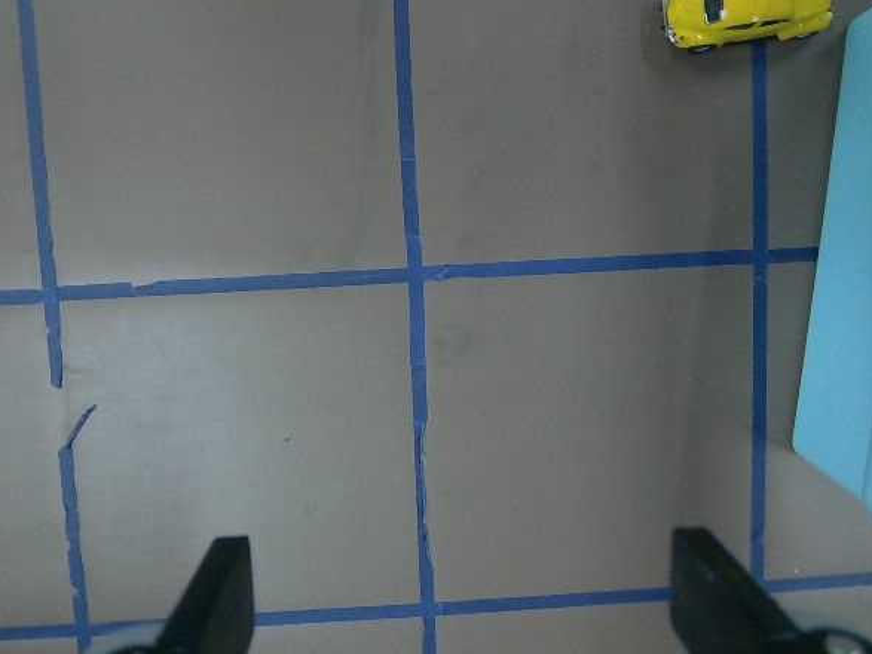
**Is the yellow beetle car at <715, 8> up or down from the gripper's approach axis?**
up

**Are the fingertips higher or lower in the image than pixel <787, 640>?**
higher

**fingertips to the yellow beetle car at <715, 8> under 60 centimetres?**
yes

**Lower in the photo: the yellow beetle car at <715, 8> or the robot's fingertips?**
the robot's fingertips

